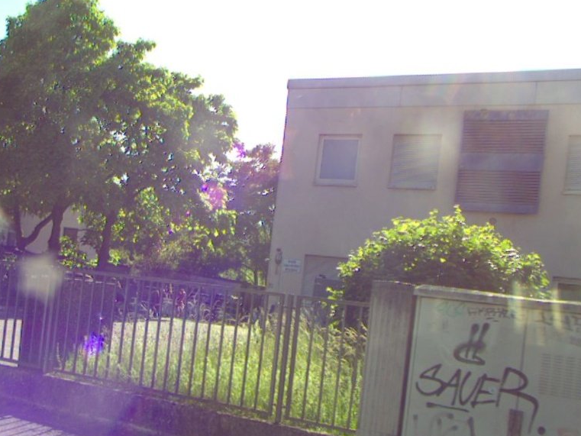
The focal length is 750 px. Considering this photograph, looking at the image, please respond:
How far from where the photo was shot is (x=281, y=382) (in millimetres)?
7018

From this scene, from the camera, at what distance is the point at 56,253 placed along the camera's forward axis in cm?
3134

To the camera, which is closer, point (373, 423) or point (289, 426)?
point (373, 423)

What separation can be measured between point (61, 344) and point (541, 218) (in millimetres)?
16740

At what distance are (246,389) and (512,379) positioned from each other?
2.38 meters

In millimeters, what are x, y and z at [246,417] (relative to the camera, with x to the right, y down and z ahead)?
(-375, 1661, 6499)

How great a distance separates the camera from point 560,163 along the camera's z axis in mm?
22095

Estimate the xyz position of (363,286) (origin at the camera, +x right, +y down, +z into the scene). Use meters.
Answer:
(0.94, 0.91, 10.69)

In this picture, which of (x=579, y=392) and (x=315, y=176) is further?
(x=315, y=176)

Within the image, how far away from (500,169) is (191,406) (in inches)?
678

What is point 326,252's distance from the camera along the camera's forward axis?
2377 centimetres

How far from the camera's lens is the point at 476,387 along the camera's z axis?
524 cm

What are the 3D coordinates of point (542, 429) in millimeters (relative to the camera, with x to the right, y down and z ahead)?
(1536, 1285, 5063)

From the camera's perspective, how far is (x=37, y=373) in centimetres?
721

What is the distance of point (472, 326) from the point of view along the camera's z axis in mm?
5283

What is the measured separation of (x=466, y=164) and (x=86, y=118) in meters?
13.3

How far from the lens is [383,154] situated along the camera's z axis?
23.6m

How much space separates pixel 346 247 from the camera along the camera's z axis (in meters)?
23.6

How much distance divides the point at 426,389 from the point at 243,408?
5.93ft

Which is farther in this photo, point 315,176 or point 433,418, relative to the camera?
point 315,176

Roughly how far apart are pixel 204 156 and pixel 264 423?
86.7 ft

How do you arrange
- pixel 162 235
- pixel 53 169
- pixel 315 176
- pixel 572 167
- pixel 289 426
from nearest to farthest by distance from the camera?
pixel 289 426, pixel 572 167, pixel 315 176, pixel 53 169, pixel 162 235

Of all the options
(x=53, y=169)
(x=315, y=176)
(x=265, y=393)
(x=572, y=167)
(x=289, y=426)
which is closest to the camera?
(x=289, y=426)
